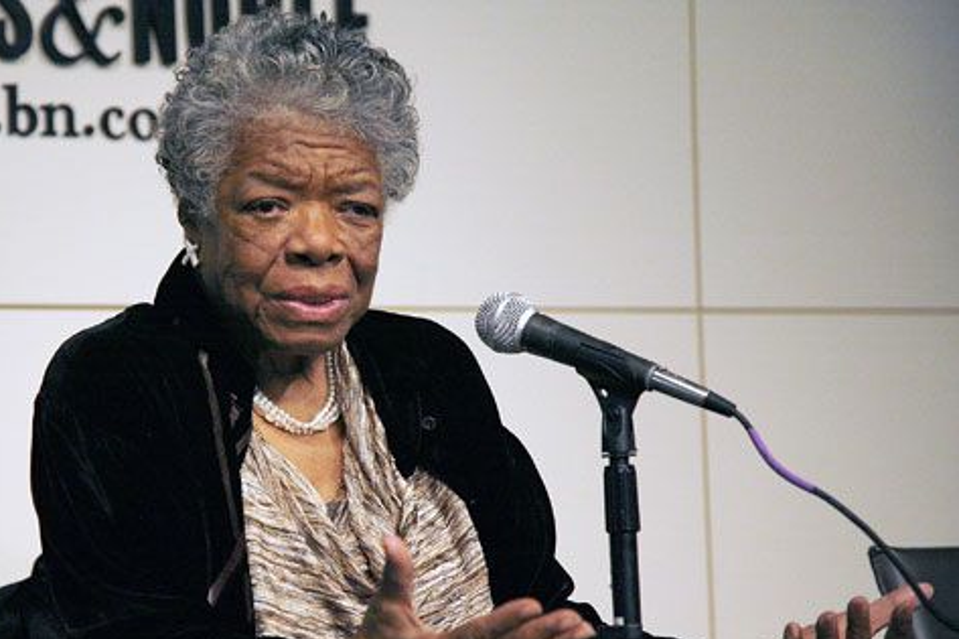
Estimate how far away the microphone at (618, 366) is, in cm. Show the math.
Edge pixels: (474, 320), (737, 407)
Real size across the line of sight ≈ 30.3 cm
Size in pixels = √((737 − 474)² + (407 − 320)²) = 277 px
Focal length ≈ 3970 px
Distance from the camera = focal length × real size / size in pixels = 3970 × 30.3 / 277 = 434.3 cm
